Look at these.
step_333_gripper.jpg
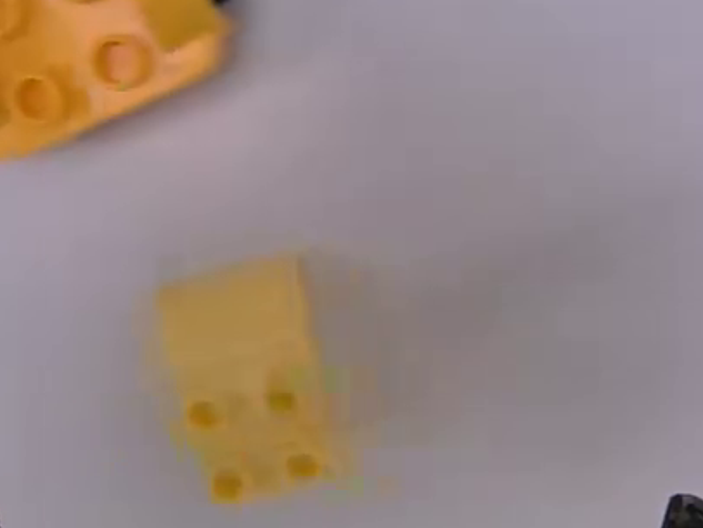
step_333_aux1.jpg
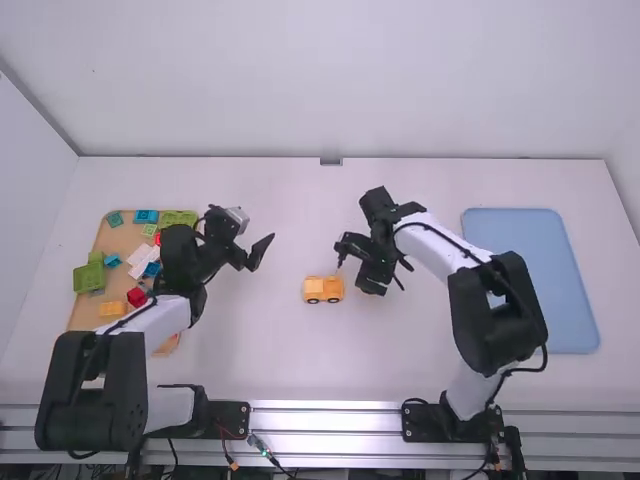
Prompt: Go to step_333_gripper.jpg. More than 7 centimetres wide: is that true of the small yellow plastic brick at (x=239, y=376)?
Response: no

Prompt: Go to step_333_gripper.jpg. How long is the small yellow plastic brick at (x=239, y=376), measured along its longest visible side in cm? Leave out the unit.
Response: 5.0

